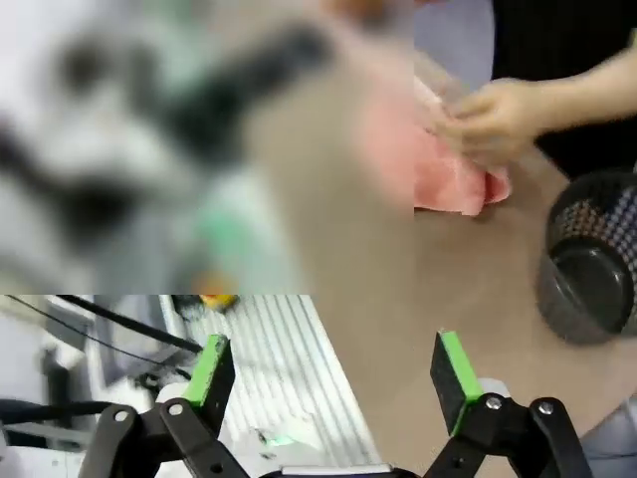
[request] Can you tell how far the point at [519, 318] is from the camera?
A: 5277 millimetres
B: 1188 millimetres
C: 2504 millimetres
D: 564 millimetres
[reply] D
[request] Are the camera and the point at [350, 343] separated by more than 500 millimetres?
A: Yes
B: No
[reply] A
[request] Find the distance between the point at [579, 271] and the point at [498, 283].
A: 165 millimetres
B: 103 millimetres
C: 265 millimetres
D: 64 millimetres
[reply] A
